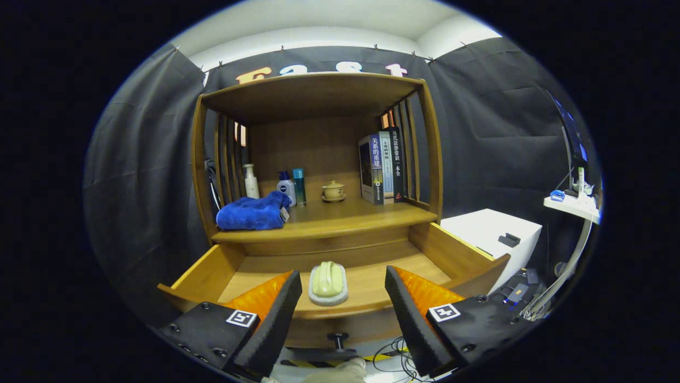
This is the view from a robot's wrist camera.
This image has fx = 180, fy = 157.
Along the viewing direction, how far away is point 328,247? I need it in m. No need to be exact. Close to 0.48m.
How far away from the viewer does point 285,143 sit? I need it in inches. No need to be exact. I'd estimate 26in.
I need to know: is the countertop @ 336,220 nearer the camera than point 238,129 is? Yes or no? yes
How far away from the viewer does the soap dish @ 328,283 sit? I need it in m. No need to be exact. Roughly 0.30m from the viewpoint.
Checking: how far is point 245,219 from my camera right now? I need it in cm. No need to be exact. 36cm or so.
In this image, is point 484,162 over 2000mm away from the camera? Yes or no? no
